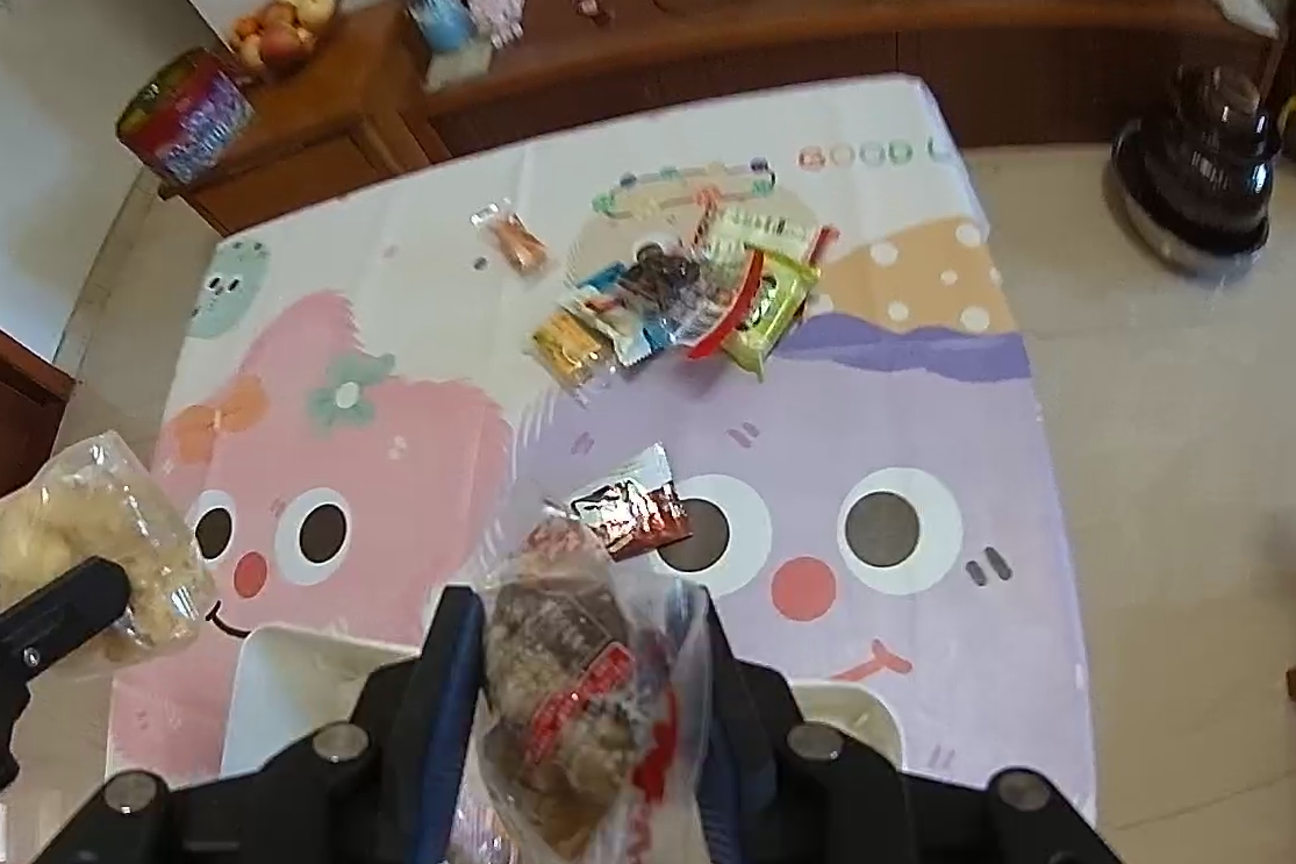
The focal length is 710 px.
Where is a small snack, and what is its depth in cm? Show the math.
Location: (631, 511)
Opposite edges: (613, 474), (662, 545)
Size in pixels = √((662 - 613)² + (545 - 474)²) = 86 px
Actual size ≈ 4.7 cm
Distance = focal length × actual size / size in pixels = 710 × 4.7 / 86 = 38.8 cm
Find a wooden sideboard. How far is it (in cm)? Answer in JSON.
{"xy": [1051, 64], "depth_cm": 91.9}
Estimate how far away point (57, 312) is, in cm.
184.7
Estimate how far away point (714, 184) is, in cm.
46.4
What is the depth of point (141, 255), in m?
2.020
